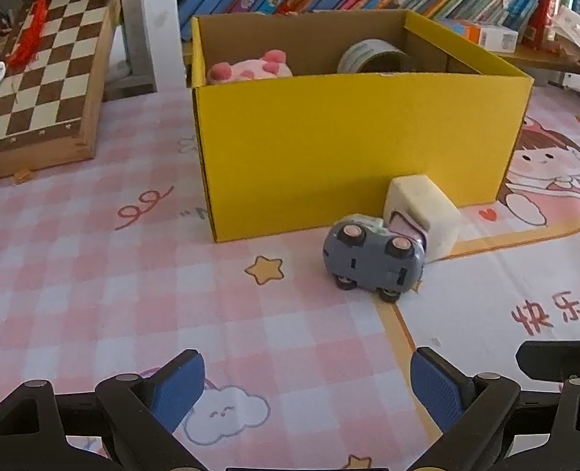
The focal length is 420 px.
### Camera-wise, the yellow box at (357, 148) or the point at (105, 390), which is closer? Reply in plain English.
I'd say the point at (105, 390).

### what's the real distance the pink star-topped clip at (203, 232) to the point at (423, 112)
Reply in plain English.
I can't spot any pink star-topped clip.

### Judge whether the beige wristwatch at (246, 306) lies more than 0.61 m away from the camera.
I don't see the beige wristwatch anywhere in the frame.

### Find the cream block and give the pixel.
(421, 208)

